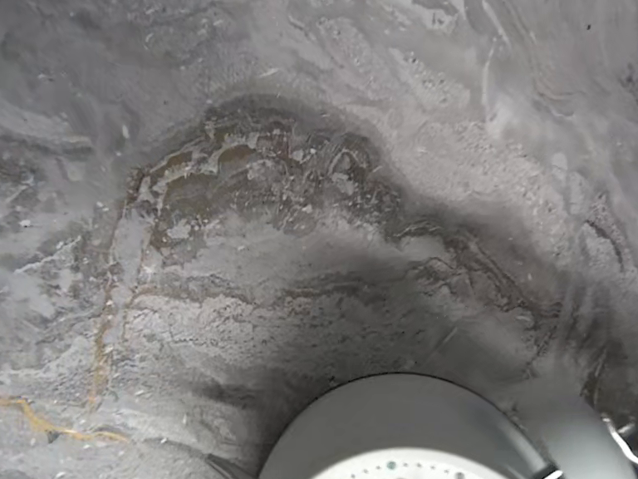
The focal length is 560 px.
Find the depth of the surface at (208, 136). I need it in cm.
21.3 cm

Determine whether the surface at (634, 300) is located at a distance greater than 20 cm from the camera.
Yes

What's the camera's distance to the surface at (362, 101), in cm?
24.4 cm

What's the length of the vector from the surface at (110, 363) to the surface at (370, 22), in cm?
16.9 cm

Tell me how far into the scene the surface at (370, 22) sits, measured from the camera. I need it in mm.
248 mm

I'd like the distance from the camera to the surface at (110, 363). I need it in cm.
19.3 cm

